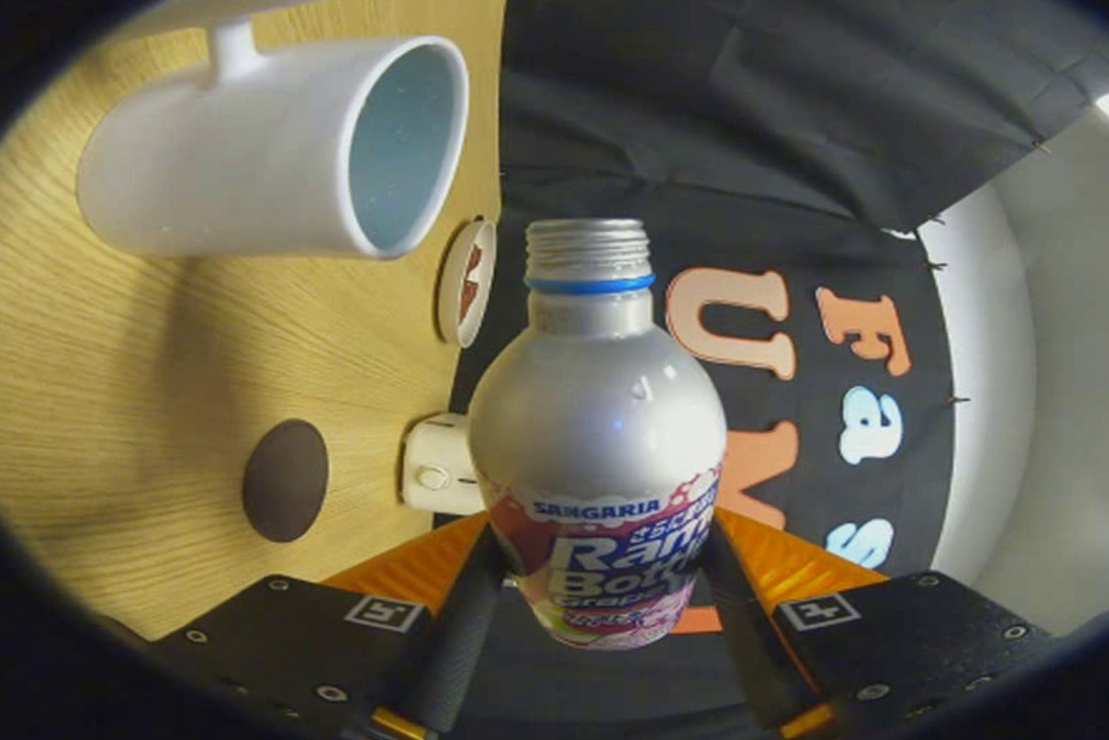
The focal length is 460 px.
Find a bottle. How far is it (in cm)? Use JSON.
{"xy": [595, 414], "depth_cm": 8.9}
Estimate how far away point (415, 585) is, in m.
0.090
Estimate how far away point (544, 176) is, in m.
0.838
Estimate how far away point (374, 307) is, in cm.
32.9
